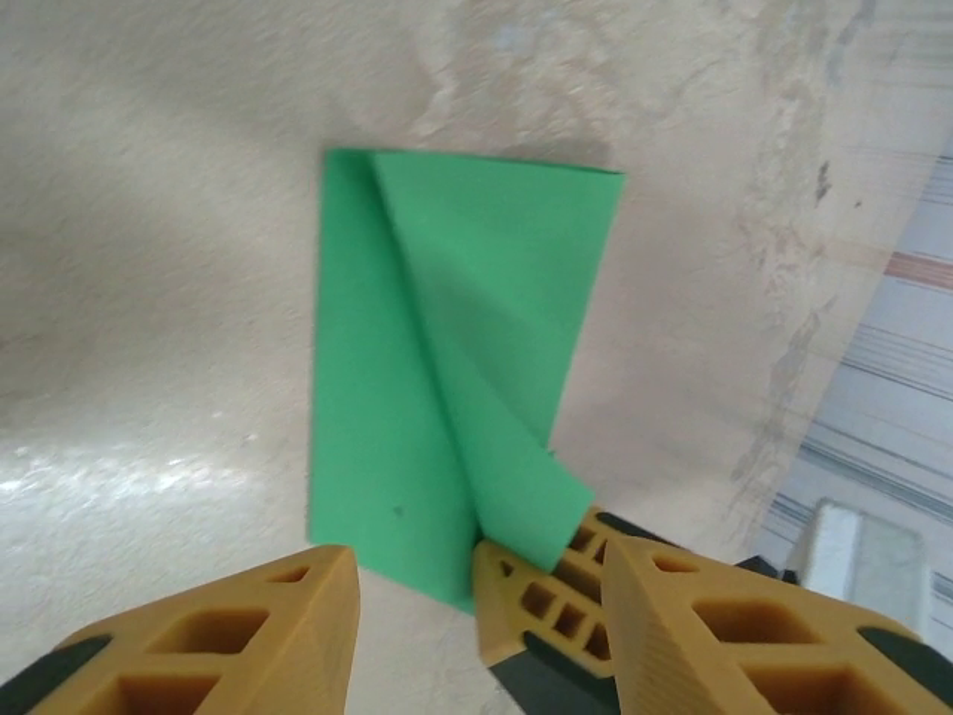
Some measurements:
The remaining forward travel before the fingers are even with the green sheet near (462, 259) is 78 millimeters.
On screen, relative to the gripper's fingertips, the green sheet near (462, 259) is higher.
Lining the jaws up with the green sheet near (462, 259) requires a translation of 4 millimeters left and 27 millimeters up.
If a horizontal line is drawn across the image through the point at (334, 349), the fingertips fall below it.
